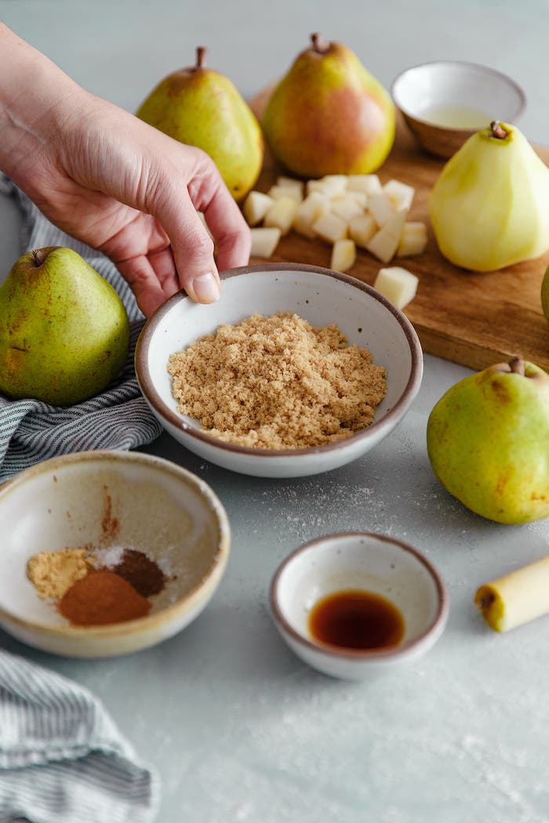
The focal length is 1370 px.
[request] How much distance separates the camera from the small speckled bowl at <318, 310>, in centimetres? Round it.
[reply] 70 cm.
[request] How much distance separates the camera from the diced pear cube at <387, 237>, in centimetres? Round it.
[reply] 76 cm.
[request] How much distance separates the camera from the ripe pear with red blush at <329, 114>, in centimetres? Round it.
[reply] 81 cm.
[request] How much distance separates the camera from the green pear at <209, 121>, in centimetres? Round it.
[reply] 78 cm.
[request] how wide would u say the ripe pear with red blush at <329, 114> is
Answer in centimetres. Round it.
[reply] 8 cm.
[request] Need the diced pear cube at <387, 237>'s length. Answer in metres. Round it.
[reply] 0.03 m.
